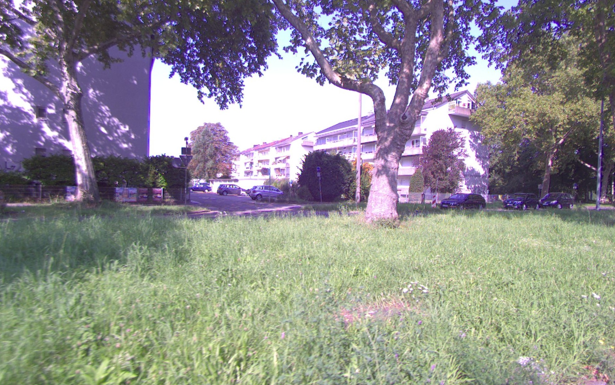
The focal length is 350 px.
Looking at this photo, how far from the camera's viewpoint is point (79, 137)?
55.7 ft

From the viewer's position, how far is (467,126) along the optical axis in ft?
168

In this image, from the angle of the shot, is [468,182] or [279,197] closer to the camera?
[279,197]

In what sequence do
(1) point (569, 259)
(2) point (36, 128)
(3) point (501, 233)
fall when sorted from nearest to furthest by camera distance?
(1) point (569, 259) → (3) point (501, 233) → (2) point (36, 128)

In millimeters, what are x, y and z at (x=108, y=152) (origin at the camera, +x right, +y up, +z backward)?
(-12473, 2385, -21615)

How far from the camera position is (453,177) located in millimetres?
40160

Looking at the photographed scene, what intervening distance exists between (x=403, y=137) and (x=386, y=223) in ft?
7.35

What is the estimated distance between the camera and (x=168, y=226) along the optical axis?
23.2 ft

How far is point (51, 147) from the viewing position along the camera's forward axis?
79.1 ft

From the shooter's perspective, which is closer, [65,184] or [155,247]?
[155,247]

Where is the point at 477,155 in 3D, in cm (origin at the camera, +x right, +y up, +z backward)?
(2578, 535, -5247)

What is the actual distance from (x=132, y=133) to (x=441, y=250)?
26.6 m

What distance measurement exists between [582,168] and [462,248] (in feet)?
241

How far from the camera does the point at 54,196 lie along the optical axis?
20.4 meters

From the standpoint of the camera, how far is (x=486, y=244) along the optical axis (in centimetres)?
653

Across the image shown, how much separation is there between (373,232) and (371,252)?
243cm

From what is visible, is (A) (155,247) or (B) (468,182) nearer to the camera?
(A) (155,247)

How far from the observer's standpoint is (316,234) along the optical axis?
6.79 metres

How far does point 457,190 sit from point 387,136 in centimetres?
4577

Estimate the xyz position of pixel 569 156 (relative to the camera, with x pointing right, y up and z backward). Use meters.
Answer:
(38.29, 5.04, -50.69)

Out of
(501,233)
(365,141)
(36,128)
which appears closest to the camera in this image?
(501,233)

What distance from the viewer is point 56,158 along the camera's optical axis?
20.2 m

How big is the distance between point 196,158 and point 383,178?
6881cm
